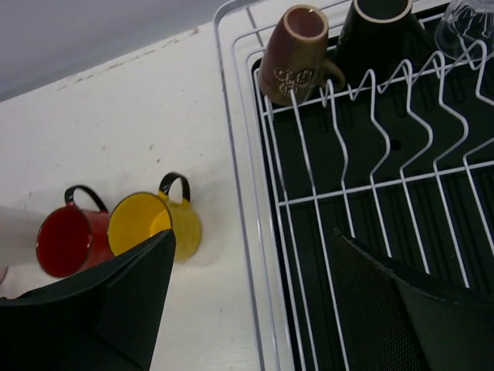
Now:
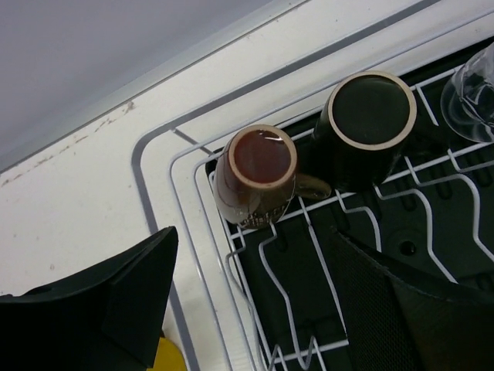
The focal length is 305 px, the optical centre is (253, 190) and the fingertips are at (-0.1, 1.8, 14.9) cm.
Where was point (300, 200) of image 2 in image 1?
[320, 90]
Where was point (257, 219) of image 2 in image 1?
[290, 83]
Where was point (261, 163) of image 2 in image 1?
[304, 26]
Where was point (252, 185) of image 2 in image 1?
[295, 37]
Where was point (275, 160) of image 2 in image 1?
[313, 26]
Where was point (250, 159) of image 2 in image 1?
[297, 23]
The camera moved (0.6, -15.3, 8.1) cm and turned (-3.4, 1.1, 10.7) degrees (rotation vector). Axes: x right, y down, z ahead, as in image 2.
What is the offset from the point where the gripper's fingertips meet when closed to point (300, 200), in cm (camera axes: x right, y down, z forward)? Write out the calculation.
In image 1: (320, 90)
Lens distortion: small
With the camera's turn undone = (320, 90) rotated by (3.4, -1.1, -10.7) degrees = (294, 60)
Shift in y = 60 − 200 = -140 px
Pixels from centre = 60 − 190 = -130 px
Depth = (focal length × move down − pixels from centre × move ahead) / shift = (305 × (-15.3) − (-130) × 8.1) / (-140) = (-4666.5 − (-1053)) / (-140) = -3613.5 / (-140) = 25.8 cm
Right of the camera = (x − centre x) × depth / focal length = (300 − 253) × 25.8 / 305 = 4.0 cm
Down from the camera = (y − centre y) × depth / focal length = (200 − 190) × 25.8 / 305 = 0.8 cm
From the fingertips = (right, down, depth) − fingertips = (4.0, 0.8, 25.8) − (-0.1, 1.8, 14.9) = (4.1, -1.0, 10.9) cm
If I closed now, would that point be between the fingertips? no
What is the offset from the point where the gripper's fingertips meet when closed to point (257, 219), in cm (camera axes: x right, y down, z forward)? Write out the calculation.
In image 1: (290, 83)
Lens distortion: small
With the camera's turn undone = (290, 83) rotated by (3.4, -1.1, -10.7) degrees = (262, 58)
Shift in y = 58 − 219 = -161 px
Pixels from centre = 58 − 190 = -132 px
Depth = (focal length × move down − pixels from centre × move ahead) / shift = (305 × (-15.3) − (-132) × 8.1) / (-161) = (-4666.5 − (-1069.2)) / (-161) = -3597.3 / (-161) = 22.3 cm
Right of the camera = (x − centre x) × depth / focal length = (257 − 253) × 22.3 / 305 = 0.3 cm
Down from the camera = (y − centre y) × depth / focal length = (219 − 190) × 22.3 / 305 = 2.1 cm
From the fingertips = (right, down, depth) − fingertips = (0.3, 2.1, 22.3) − (-0.1, 1.8, 14.9) = (0.4, 0.3, 7.4) cm
If I closed now, would that point be between the fingertips? no
